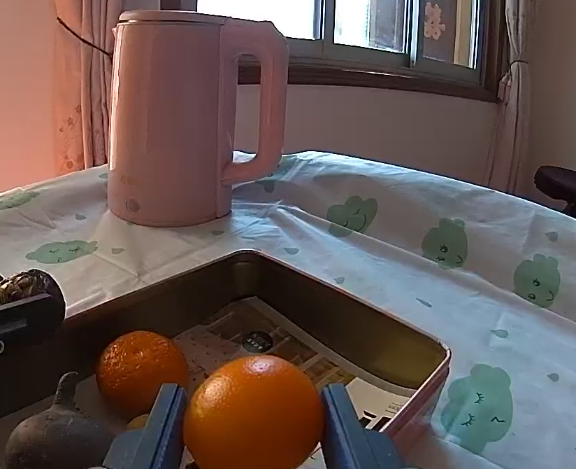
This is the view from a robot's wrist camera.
<question>how far away is point x=115, y=315 from the camera in this shot</question>
<answer>0.212 m</answer>
<question>Camera distance of point x=459, y=108?</question>
<answer>1.913 m</answer>
<question>How far from the camera would you say point x=270, y=154 is?</question>
<answer>0.415 m</answer>
